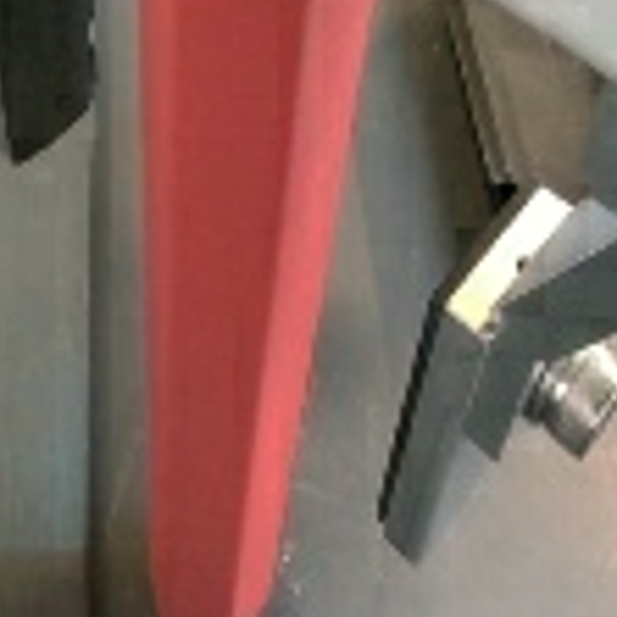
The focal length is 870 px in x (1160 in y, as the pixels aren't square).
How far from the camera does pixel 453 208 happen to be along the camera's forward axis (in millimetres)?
311

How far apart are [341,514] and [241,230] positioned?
0.129 meters

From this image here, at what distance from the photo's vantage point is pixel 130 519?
236 mm

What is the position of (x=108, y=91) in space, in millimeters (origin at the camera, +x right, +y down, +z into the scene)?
(-73, -59, 319)

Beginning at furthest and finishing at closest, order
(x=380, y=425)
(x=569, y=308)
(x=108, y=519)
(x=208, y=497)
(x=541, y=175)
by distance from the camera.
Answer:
(x=541, y=175)
(x=380, y=425)
(x=108, y=519)
(x=208, y=497)
(x=569, y=308)

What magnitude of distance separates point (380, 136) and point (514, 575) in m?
0.132

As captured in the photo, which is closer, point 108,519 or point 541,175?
point 108,519

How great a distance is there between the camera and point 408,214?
0.307 meters

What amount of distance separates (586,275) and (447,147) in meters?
0.225

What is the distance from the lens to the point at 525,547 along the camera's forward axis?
250 mm

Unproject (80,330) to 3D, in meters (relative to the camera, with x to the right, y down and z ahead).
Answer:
(-0.066, 0.005, 0.248)

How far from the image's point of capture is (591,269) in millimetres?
104

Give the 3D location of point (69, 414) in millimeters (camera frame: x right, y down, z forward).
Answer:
(-65, 21, 232)

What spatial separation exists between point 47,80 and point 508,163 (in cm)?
16.2

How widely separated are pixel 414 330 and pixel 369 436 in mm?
35

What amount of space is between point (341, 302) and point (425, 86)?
0.088m

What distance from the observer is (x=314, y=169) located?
0.430 feet

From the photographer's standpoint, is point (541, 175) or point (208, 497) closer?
point (208, 497)

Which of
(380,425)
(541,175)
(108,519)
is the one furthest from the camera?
(541,175)

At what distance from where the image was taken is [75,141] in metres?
0.282

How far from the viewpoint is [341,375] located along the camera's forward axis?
0.888 feet

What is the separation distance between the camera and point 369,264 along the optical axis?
0.294 meters
